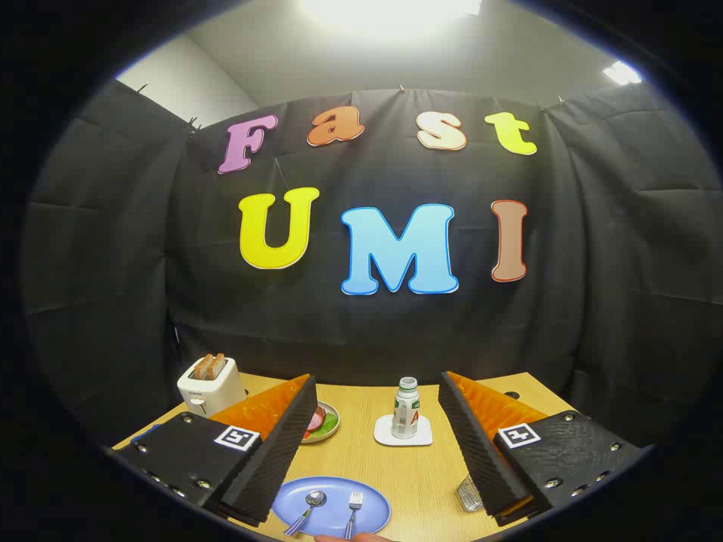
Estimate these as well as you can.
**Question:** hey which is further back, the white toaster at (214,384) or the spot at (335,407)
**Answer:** The spot at (335,407).

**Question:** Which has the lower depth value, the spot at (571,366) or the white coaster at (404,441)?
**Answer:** The white coaster at (404,441).

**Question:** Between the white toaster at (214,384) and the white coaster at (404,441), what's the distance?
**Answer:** 465 mm.

